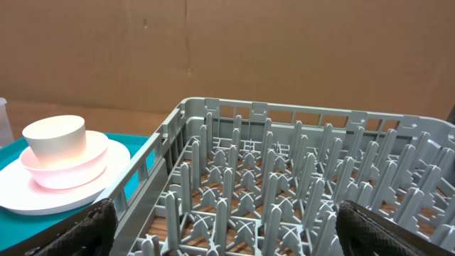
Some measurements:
wrist image vertical delta from the gripper's centerline to the teal tray @ <21, 226>: 6.5 inches down
the teal tray @ <21, 226> lateral offset from jaws: 10.2 inches to the left
finger-to-dish rack @ <247, 182> gap: 10.9 inches
the teal tray @ <21, 226> forward offset from the fingertips along the gripper's axis: 5.5 inches
